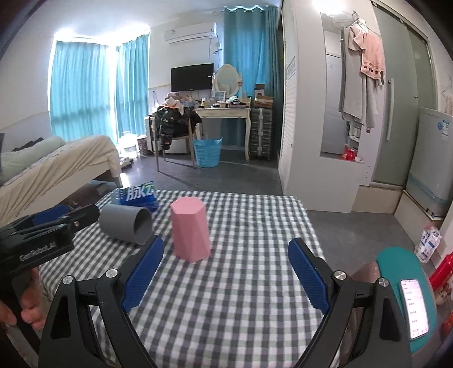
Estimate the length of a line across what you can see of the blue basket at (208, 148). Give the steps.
Actual span ≈ 30.8 cm
Edges: (195, 153), (220, 152)
Span in pixels = √((220 − 195)² + (153 − 152)²) = 25 px
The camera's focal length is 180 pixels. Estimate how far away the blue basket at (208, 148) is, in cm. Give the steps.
Distance = focal length × actual span ÷ span in pixels = 180 × 30.8 ÷ 25 = 221.8 cm
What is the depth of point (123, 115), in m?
2.995
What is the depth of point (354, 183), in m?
1.097
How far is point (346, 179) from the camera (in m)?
1.099
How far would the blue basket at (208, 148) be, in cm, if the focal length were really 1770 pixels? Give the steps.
Distance = focal length × actual span ÷ span in pixels = 1770 × 30.8 ÷ 25 = 2180.6 cm
